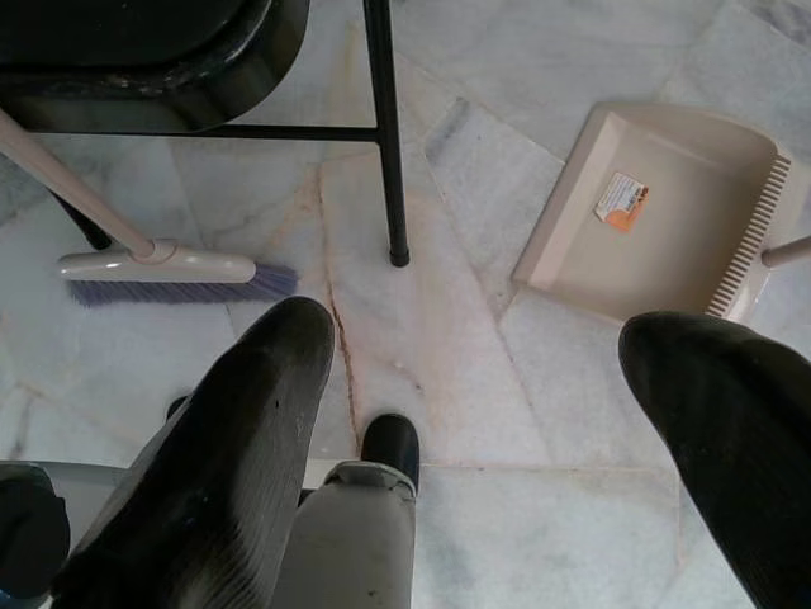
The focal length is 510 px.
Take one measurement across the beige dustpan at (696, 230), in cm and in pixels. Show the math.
Real span ~ 25.9 cm
Opposite edges: (559, 176), (780, 264)
Span in the image = sqrt((780 - 559)**2 + (264 - 176)**2) = 238 px
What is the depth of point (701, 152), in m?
0.619
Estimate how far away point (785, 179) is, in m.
0.539
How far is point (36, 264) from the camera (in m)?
0.707
